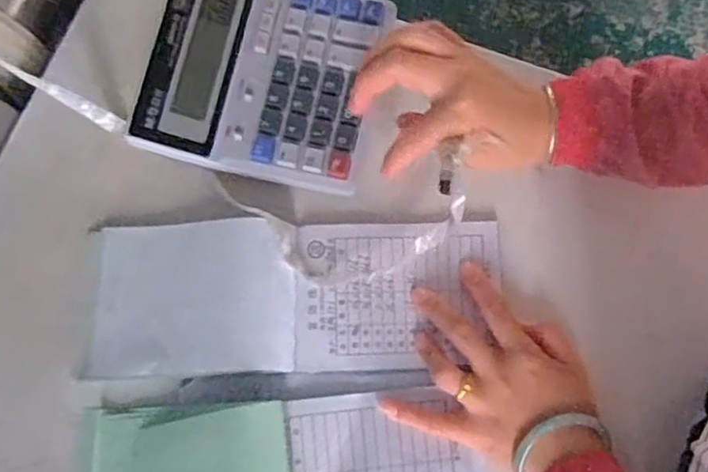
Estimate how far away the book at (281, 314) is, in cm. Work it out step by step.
Endpoints: (94, 285), (498, 272)
True size ~ 28.1 cm
Size in the image = sqrt((498 - 94)**2 + (285 - 272)**2) = 404 px
Focal length ~ 620 px
Depth = focal length * true size / size in the image = 620 * 28.1 / 404 = 43.1 cm
